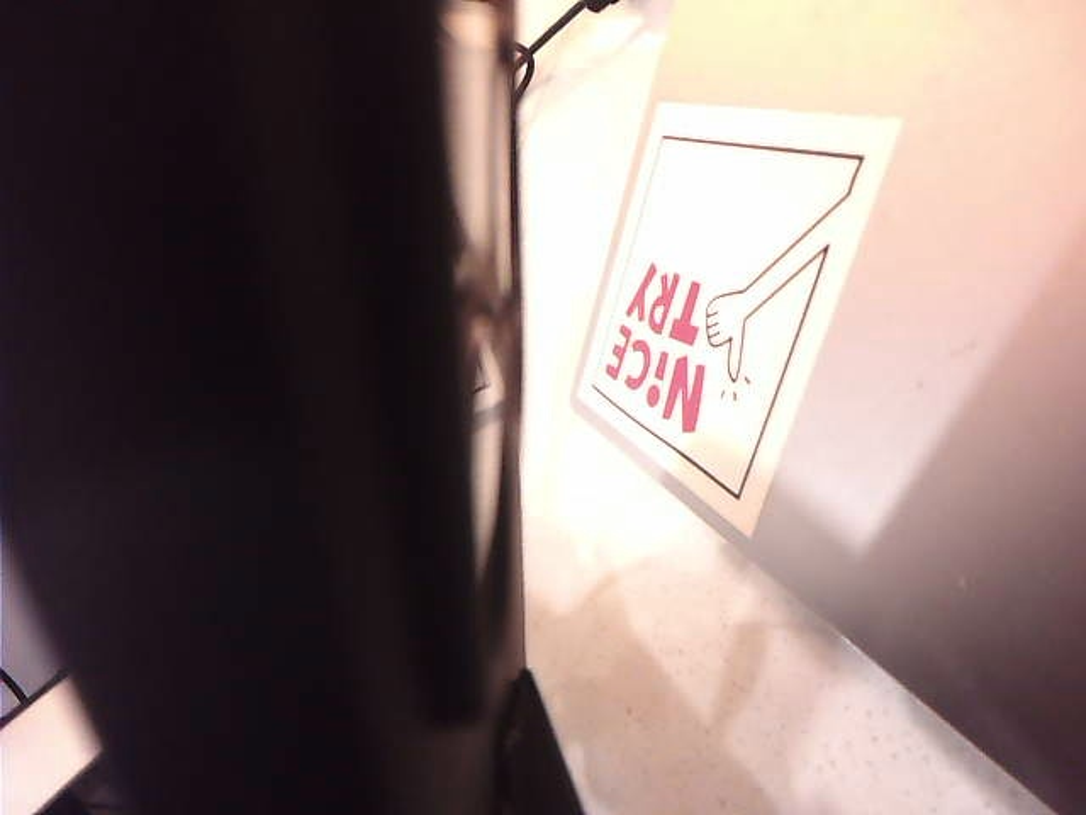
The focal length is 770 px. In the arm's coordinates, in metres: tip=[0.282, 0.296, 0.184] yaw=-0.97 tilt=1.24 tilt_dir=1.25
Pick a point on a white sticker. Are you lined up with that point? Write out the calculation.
White sticker: pixel (752, 202)
Going straight down, the gripper lands at: (910, 697)
Error right in the image: about -0.024 m
Error up in the image: about 0.108 m
Image right, in the arm's axes = (cos(yaw), sin(yaw)) = (cos(-0.97), sin(-0.97)) = (0.565, -0.825)
Image up, in the arm's axes = (-sin(yaw), cos(yaw)) = (0.825, 0.565)
Move = error right * image right + error up * image up = -0.024 * (0.565, -0.825) + 0.108 * (0.825, 0.565) = (0.076, 0.081) m
New position = tip + move = (0.282, 0.296) + (0.076, 0.081) = (0.358, 0.377) m
Distance to move = sqrt(0.076^2 + 0.081^2) = 0.111 m
Lined up (within 0.02 m)? 0.111 >= 0.02, so no
